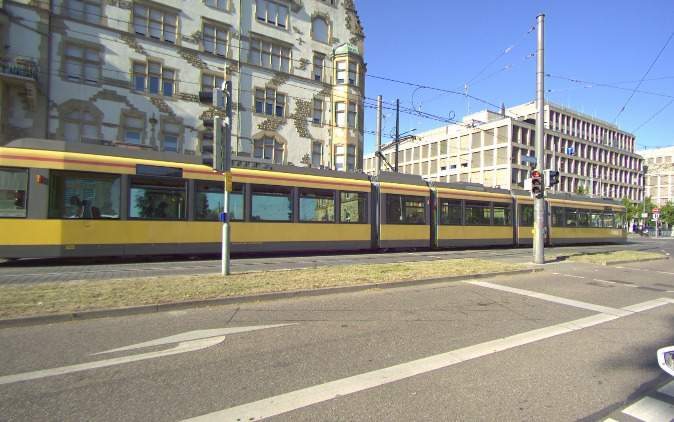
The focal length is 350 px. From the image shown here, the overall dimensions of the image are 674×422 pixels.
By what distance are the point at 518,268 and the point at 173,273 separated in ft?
29.6

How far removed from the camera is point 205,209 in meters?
11.1

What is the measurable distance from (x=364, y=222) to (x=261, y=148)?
15401 mm

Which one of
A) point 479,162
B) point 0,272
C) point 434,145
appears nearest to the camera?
point 0,272

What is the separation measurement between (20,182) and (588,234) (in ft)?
99.5

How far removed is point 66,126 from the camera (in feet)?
68.4

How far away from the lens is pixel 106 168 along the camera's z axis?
9.72m

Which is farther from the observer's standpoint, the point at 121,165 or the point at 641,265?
the point at 641,265

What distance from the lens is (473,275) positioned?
8.73 meters

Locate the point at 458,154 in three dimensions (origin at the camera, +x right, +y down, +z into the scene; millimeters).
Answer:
(24377, -11536, 71071)

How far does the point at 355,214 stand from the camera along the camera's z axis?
14.4 m

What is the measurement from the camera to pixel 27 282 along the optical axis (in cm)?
608

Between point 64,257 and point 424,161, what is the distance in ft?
247

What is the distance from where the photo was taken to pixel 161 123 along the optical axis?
923 inches

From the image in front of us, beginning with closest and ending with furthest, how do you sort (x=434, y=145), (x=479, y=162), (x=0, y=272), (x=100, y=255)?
1. (x=0, y=272)
2. (x=100, y=255)
3. (x=479, y=162)
4. (x=434, y=145)

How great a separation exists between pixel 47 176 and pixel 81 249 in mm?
2017

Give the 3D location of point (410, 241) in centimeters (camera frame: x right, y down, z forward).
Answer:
(320, 119, 1566)

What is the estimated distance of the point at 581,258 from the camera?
13.0m

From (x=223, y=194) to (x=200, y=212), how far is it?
3998mm

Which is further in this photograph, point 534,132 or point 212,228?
point 534,132

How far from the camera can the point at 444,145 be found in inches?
2932

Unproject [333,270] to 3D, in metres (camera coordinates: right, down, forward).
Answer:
(-0.13, 1.26, 7.95)

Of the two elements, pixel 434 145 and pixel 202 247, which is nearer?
pixel 202 247
